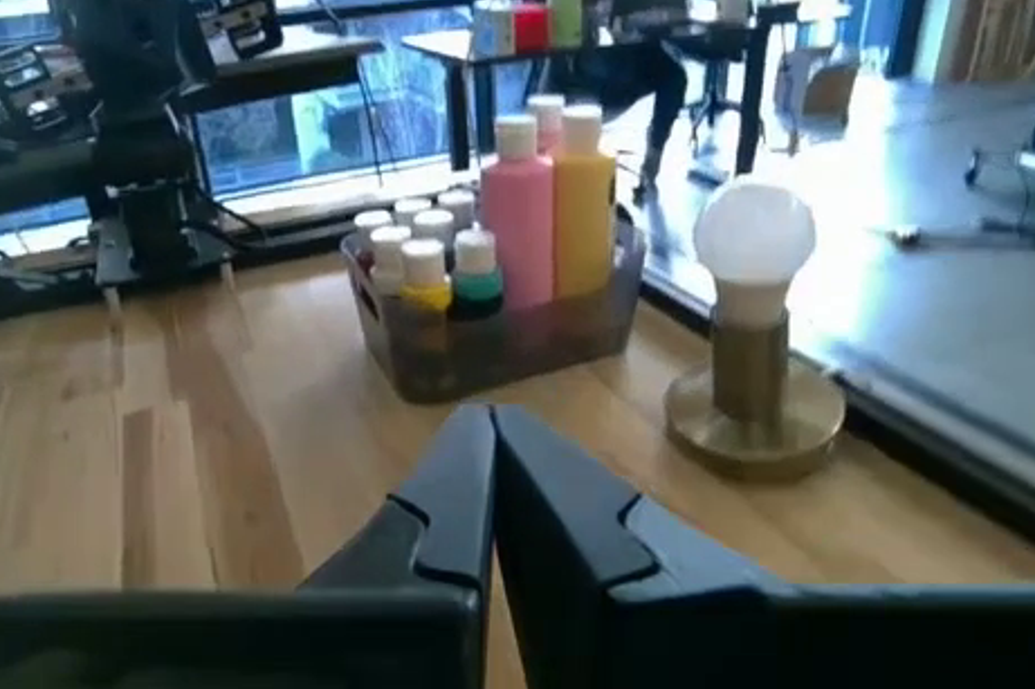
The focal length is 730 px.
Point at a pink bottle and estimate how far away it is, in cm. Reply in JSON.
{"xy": [519, 173], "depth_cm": 47.2}
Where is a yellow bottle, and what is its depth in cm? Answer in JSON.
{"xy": [584, 169], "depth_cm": 48.2}
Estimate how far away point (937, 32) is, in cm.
429.1
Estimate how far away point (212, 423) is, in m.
0.489
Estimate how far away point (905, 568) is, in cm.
33.4
